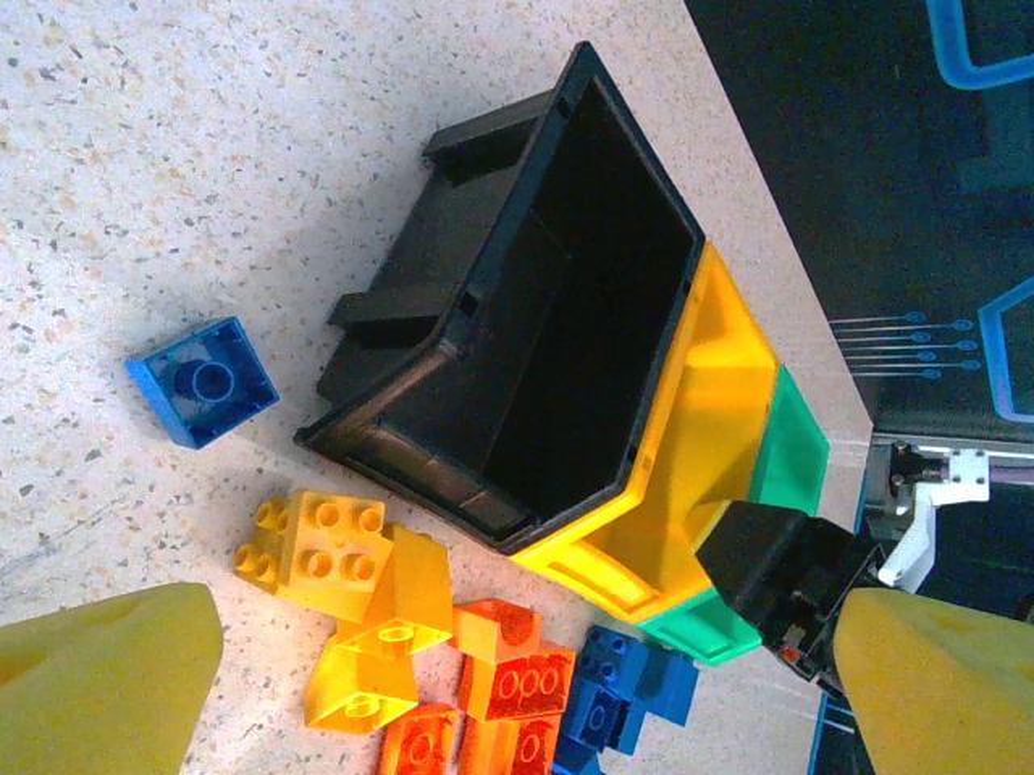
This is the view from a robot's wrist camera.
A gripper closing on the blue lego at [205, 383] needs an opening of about 3.4 cm.
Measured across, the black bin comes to 13.1 cm.
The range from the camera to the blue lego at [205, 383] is 20.2 cm.
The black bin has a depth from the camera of 31.4 cm.
